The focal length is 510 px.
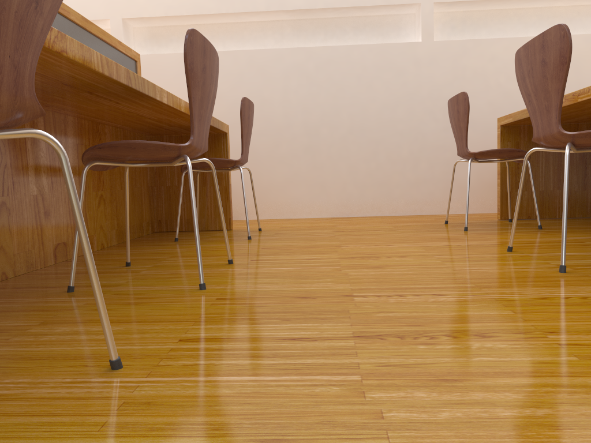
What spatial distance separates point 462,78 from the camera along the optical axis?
3.56 meters

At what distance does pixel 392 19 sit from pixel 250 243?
234 centimetres

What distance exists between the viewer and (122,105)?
5.88ft

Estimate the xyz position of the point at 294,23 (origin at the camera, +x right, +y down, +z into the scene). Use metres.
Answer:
(-0.01, -1.47, 3.80)

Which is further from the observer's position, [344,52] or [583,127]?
[344,52]

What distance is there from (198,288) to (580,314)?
90 centimetres

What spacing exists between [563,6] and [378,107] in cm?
154

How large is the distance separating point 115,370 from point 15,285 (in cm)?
88

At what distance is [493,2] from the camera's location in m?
3.56

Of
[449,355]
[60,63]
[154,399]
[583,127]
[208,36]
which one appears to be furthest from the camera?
[208,36]

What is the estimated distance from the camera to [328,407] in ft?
2.07

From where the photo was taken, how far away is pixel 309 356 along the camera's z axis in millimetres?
813

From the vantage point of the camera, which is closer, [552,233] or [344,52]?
[552,233]

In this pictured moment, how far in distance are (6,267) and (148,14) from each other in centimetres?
262

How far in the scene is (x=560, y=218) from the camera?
3.02 m

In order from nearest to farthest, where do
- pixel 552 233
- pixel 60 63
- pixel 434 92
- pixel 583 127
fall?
pixel 60 63
pixel 552 233
pixel 583 127
pixel 434 92

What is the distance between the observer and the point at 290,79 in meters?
3.63

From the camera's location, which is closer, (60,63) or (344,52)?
(60,63)

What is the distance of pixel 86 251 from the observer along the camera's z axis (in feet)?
2.42

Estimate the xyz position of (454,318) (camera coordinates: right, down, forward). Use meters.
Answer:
(0.31, 0.19, 1.00)

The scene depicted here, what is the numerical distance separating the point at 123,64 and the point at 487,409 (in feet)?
8.50

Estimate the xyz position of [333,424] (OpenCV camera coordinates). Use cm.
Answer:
(4, 23, 59)

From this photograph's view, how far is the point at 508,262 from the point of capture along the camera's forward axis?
1605mm
